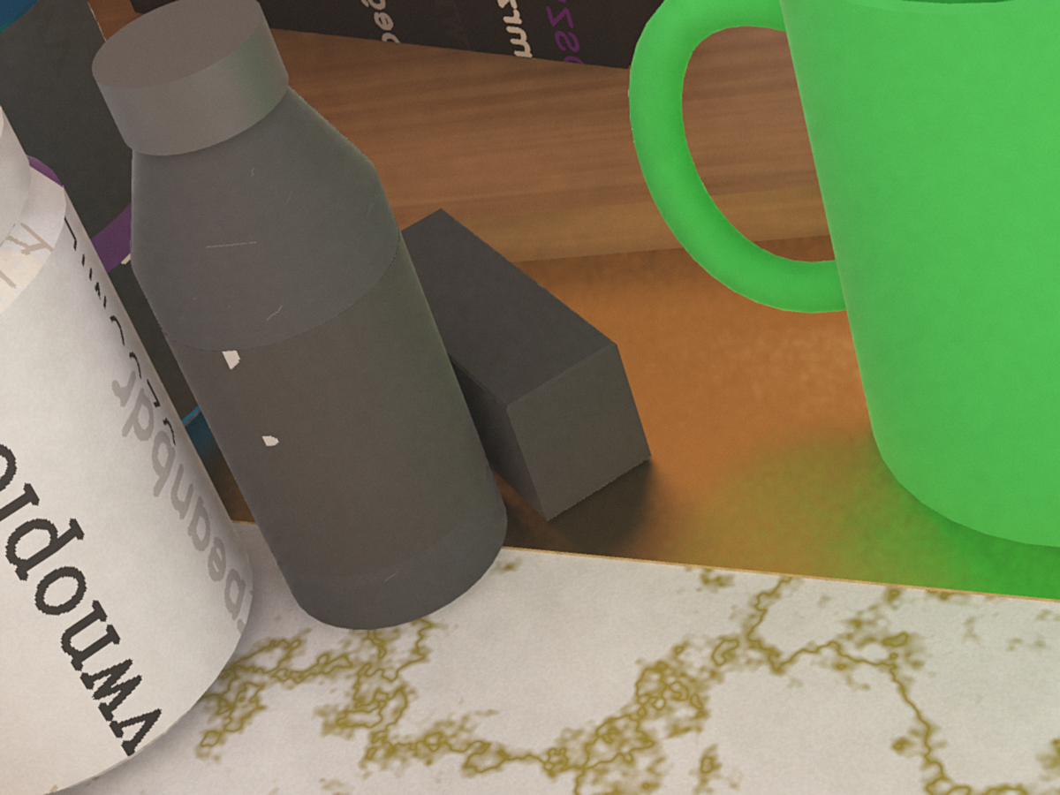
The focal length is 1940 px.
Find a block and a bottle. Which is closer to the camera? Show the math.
Block: at (527, 370), depth ≈ 37.6 cm
Bottle: at (298, 321), depth ≈ 33.2 cm
Compare the depths: 33.2 < 37.6
Answer: bottle
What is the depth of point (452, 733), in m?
0.352
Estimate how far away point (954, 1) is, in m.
0.366
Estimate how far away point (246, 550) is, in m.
0.397
